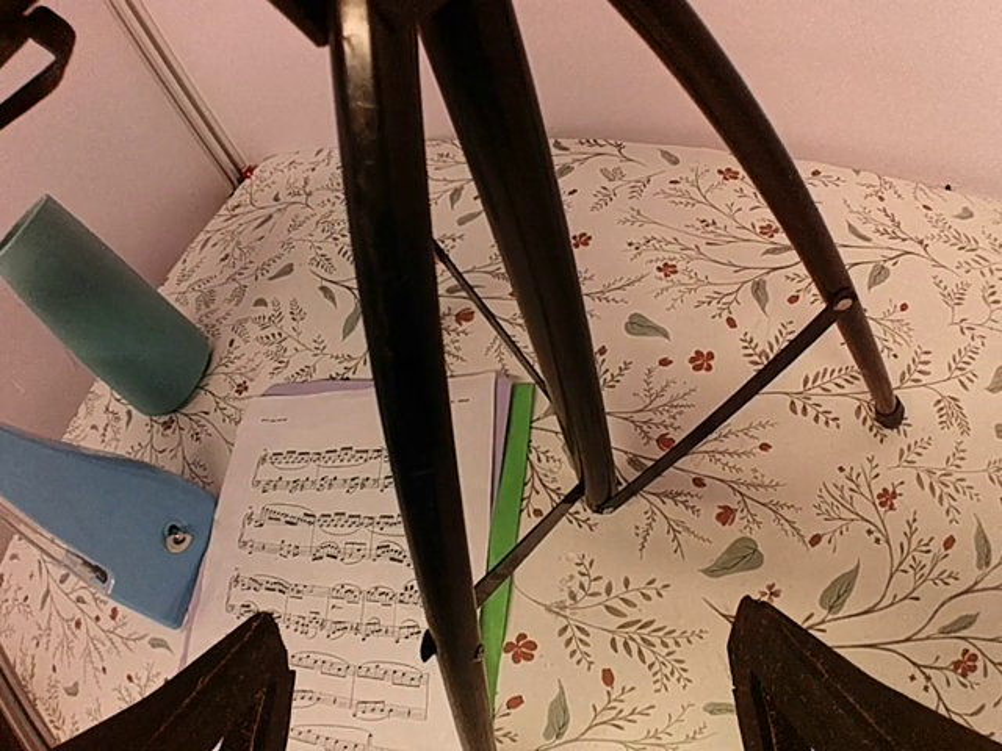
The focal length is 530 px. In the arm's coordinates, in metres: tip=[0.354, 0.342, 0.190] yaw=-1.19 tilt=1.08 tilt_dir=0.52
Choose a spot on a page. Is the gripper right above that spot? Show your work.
Page: at (307, 548)
Where the gripper would land: (604, 676)
Offset right in the image ≈ -0.180 m
Offset up in the image ≈ 0.082 m
Image right, in the arm's axes = (cos(yaw), sin(yaw)) = (cos(-1.19), sin(-1.19)) = (0.372, -0.928)
Image up, in the arm's axes = (-sin(yaw), cos(yaw)) = (0.928, 0.372)
Move = offset right * image right + offset up * image up = -0.180 * (0.372, -0.928) + 0.082 * (0.928, 0.372) = (0.009, 0.198) m
New position = tip + move = (0.354, 0.342) + (0.009, 0.198) = (0.363, 0.540) m
Length of the move = sqrt(0.009^2 + 0.198^2) = 0.198 m
Lined up (within 0.02 m)? 0.198 >= 0.02, so no
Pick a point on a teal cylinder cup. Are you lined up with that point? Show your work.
Teal cylinder cup: at (136, 343)
Where the gripper would land: (604, 676)
Offset right in the image ≈ -0.341 m
Offset up in the image ≈ 0.229 m
Image right, in the arm's axes = (cos(yaw), sin(yaw)) = (cos(-1.19), sin(-1.19)) = (0.372, -0.928)
Image up, in the arm's axes = (-sin(yaw), cos(yaw)) = (0.928, 0.372)
Move = offset right * image right + offset up * image up = -0.341 * (0.372, -0.928) + 0.229 * (0.928, 0.372) = (0.086, 0.402) m
New position = tip + move = (0.354, 0.342) + (0.086, 0.402) = (0.440, 0.744) m
Length of the move = sqrt(0.086^2 + 0.402^2) = 0.411 m
Lined up (within 0.02 m)? 0.411 >= 0.02, so no
